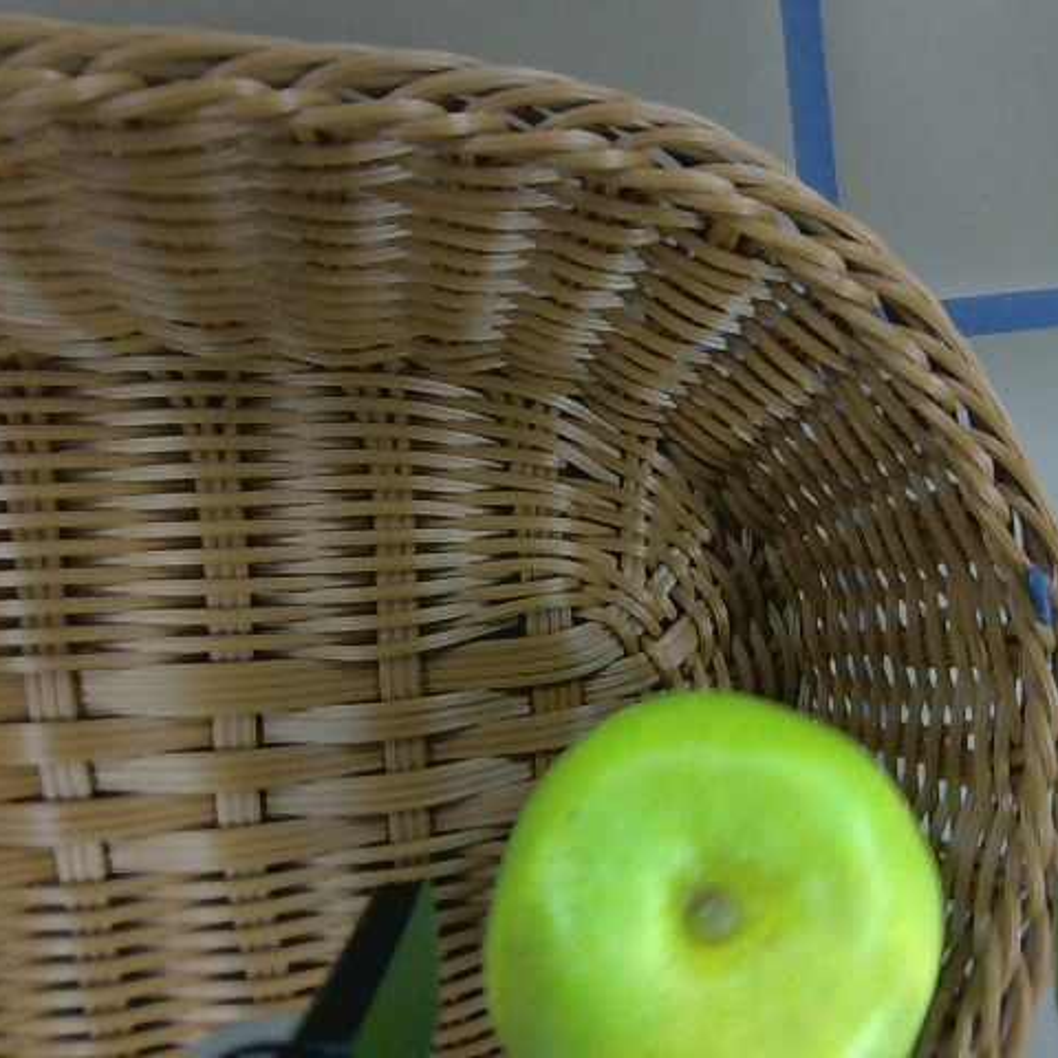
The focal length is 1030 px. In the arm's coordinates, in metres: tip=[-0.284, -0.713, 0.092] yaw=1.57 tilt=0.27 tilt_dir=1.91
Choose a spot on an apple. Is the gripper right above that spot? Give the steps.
Apple: at (719, 891)
Going straight down, the gripper lands at: (709, 863)
Gap right in the image: about 0.002 m
Gap up in the image: about -0.004 m
Image right, in the arm's axes = (cos(yaw), sin(yaw)) = (cos(1.57), sin(1.57)) = (0.001, 1.000)
Image up, in the arm's axes = (-sin(yaw), cos(yaw)) = (-1.000, 0.001)
Move = gap right * image right + gap up * image up = 0.002 * (0.001, 1.000) + (-0.004) * (-1.000, 0.001) = (0.004, 0.002) m
New position = tip + move = (-0.284, -0.713) + (0.004, 0.002) = (-0.280, -0.711) m
Distance to move = sqrt(0.004^2 + 0.002^2) = 0.004 m
Lined up (within 0.02 m)? 0.004 < 0.02, so yes
